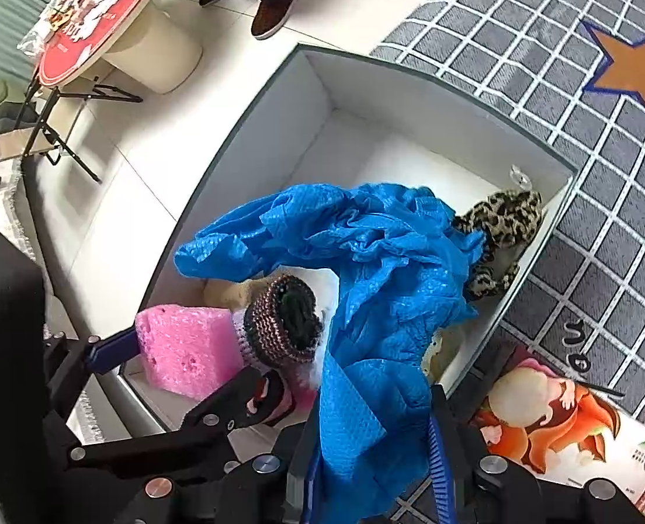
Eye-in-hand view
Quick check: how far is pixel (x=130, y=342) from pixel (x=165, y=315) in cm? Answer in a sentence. My estimate is 3.4 cm.
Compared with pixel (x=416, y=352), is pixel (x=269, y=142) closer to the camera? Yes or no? No
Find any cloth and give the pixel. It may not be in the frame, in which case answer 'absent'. (x=378, y=313)
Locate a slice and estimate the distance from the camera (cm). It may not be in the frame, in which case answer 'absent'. absent
